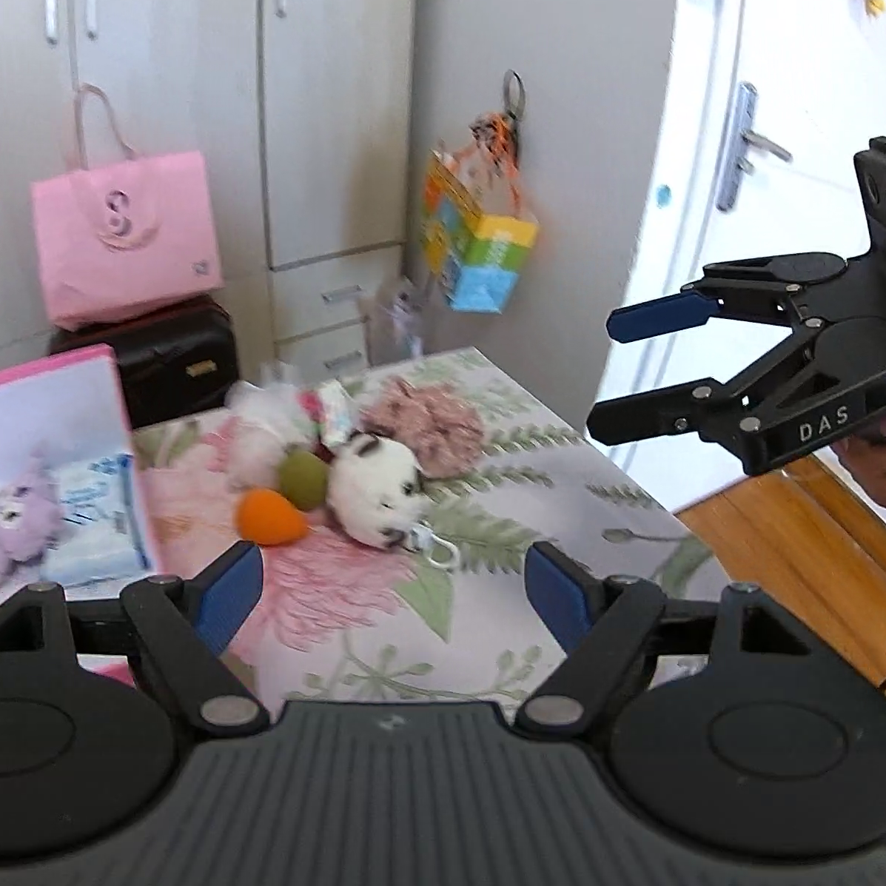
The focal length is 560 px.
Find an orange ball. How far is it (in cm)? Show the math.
Location: (269, 521)
Opposite edges: (235, 517), (304, 517)
Apparent size = 304 − 235 = 69 px
Physical size ≈ 5.0 cm
Depth = focal length × physical size / apparent size = 560 × 5.0 / 69 = 40.6 cm
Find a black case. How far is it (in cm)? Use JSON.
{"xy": [178, 354], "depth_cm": 89.4}
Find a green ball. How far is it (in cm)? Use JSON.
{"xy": [301, 471], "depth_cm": 41.6}
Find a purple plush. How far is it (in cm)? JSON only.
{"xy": [21, 525], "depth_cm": 33.1}
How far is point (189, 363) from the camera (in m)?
0.910
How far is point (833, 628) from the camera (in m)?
0.997
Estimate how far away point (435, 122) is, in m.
1.077
